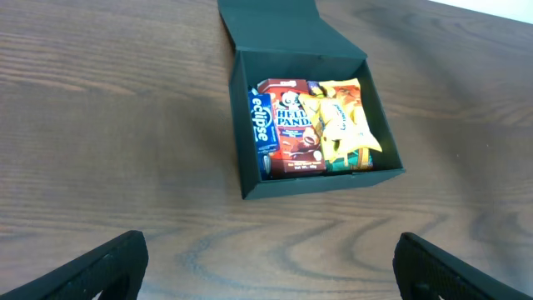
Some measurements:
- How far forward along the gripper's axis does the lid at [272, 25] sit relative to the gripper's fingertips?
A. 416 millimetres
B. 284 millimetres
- A. 416 millimetres
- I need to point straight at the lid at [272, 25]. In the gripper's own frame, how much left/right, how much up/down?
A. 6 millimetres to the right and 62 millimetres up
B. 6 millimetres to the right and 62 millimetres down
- A. 6 millimetres to the right and 62 millimetres up
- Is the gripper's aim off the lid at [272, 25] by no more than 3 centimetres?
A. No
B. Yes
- A. No
